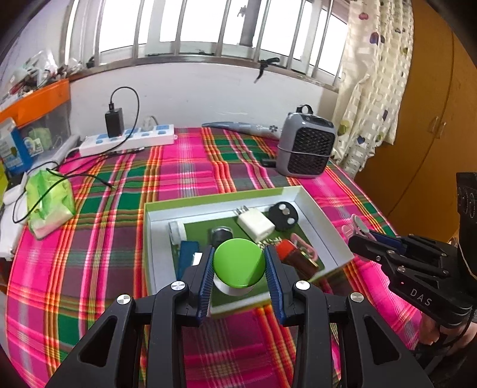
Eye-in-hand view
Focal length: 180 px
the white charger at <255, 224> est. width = 3.4 centimeters
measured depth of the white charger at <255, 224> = 23.1 centimeters
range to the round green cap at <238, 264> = 10.8 centimeters
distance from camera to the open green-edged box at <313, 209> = 26.7 centimeters
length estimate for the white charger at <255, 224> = 4.8 centimeters
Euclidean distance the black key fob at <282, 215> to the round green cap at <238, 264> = 16.2 centimeters
